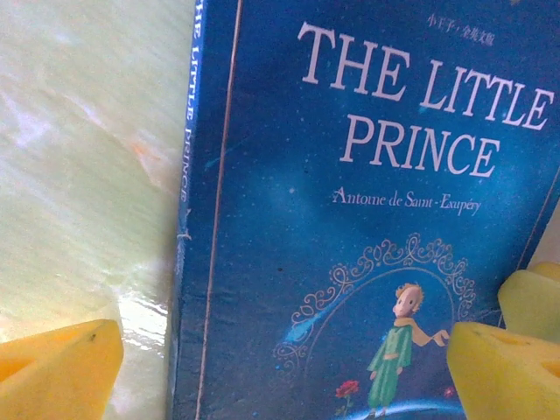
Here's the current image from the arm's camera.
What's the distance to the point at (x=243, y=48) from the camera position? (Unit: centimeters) About 8.1 cm from the camera.
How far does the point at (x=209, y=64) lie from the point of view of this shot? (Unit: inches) Looks like 3.1 in.
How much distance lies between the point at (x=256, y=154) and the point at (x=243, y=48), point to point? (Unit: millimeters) I'd say 25 mm.
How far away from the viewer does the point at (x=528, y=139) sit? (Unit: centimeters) Its depth is about 12.5 cm.
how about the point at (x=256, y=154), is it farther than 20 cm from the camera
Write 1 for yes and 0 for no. 0
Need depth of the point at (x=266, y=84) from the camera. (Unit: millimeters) Approximately 85 mm.
